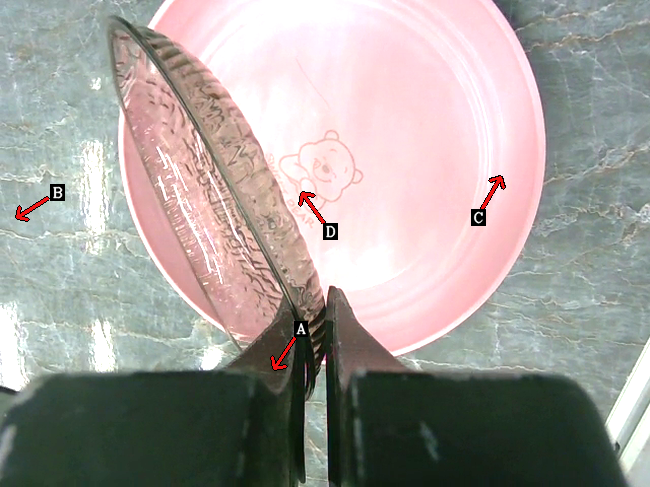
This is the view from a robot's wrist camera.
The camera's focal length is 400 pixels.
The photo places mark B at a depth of 261mm.
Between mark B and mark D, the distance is 199mm.
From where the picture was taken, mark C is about 179mm away.
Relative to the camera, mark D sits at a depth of 209mm.
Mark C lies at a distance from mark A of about 146mm.
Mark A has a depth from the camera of 78mm.
